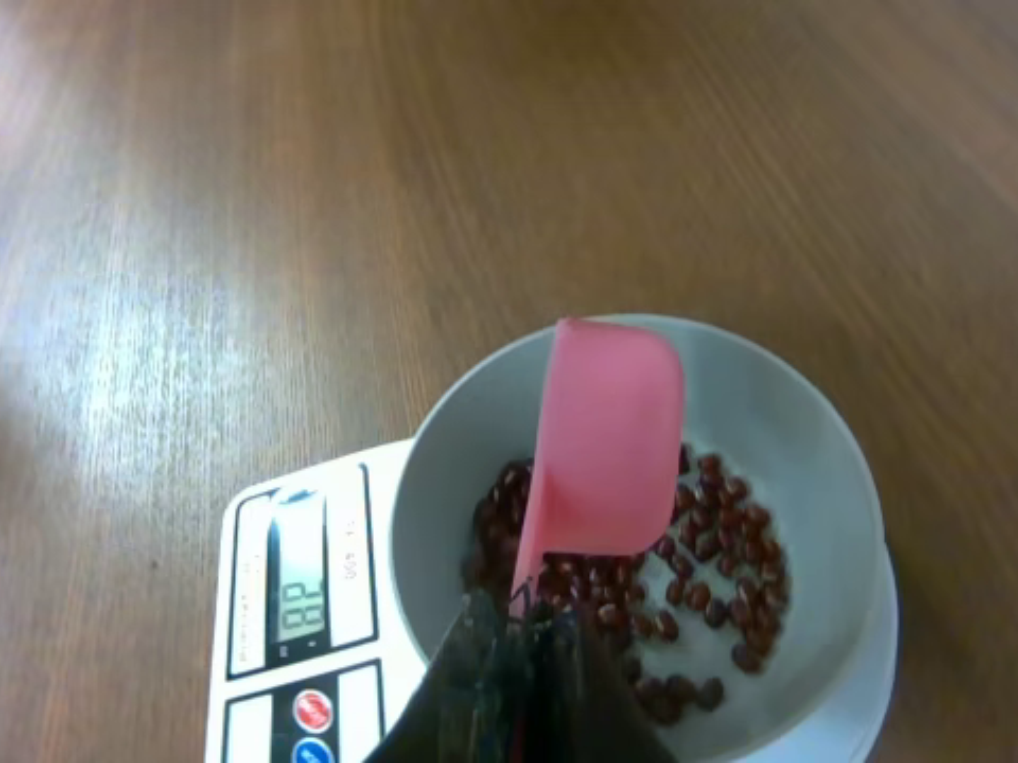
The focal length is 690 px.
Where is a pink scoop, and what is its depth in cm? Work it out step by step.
Pixel: (611, 420)
Edges: (591, 553), (628, 327)
Span in pixels = √((628 − 591)² + (553 − 327)²) = 229 px
True span ≈ 3.9 cm
Distance = focal length × true span / span in pixels = 690 × 3.9 / 229 = 11.8 cm
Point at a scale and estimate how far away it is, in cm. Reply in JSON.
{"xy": [319, 668], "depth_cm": 22.3}
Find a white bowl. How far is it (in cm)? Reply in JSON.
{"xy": [762, 416], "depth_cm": 20.0}
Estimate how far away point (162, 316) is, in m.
0.354
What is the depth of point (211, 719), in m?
0.223
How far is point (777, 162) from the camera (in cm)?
35.9
